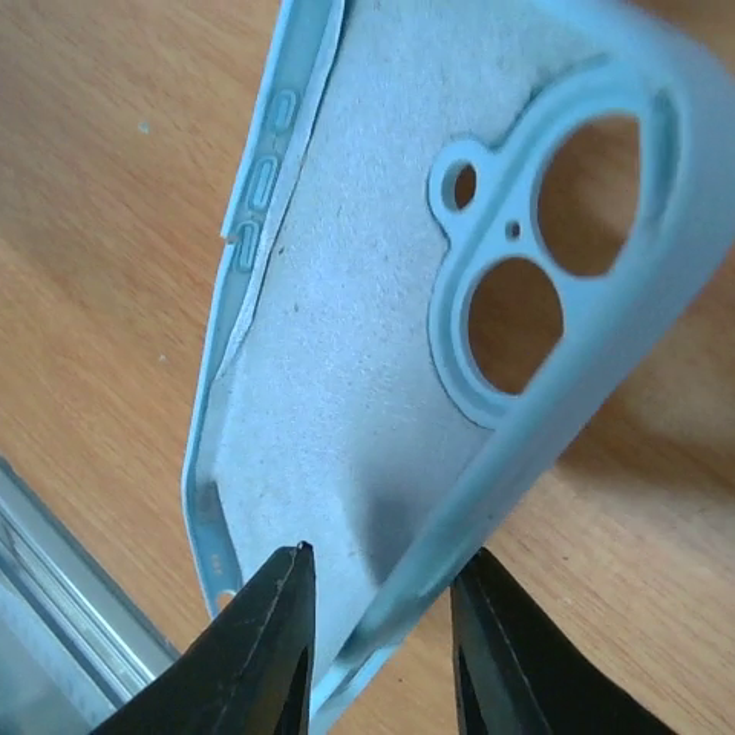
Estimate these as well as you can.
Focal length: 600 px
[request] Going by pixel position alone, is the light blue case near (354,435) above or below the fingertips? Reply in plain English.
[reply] In the photo, the light blue case near (354,435) is above the fingertips.
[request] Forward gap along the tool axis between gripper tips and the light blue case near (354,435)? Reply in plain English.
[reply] The forward offset of the light blue case near (354,435) from the gripper's fingertips along the approach axis is 3.0 cm.
